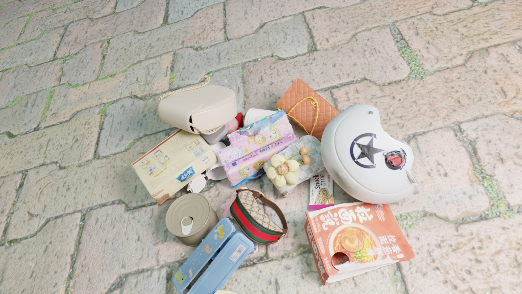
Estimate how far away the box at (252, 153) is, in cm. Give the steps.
Opposite edges: (220, 163), (293, 129)
Actual size ≈ 22.6 cm
Apparent size = √((293 − 220)² + (163 − 129)²) = 81 px
Focal length ≈ 370 px
Depth = focal length × actual size / apparent size = 370 × 22.6 / 81 = 103.2 cm
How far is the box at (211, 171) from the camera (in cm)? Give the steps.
Opposite edges: (224, 143), (196, 193)
Actual size ≈ 16.9 cm
Apparent size = √((224 − 196)² + (193 − 143)²) = 57 px
Depth = focal length × actual size / apparent size = 370 × 16.9 / 57 = 109.7 cm
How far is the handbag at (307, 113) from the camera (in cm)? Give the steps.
Opposite edges: (285, 91), (326, 125)
Actual size ≈ 15.8 cm
Apparent size = √((326 − 285)² + (125 − 91)²) = 53 px
Depth = focal length × actual size / apparent size = 370 × 15.8 / 53 = 110.3 cm
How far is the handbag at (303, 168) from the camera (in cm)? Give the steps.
Opposite edges: (266, 171), (314, 136)
Actual size ≈ 15.8 cm
Apparent size = √((314 − 266)² + (171 − 136)²) = 59 px
Depth = focal length × actual size / apparent size = 370 × 15.8 / 59 = 99.1 cm
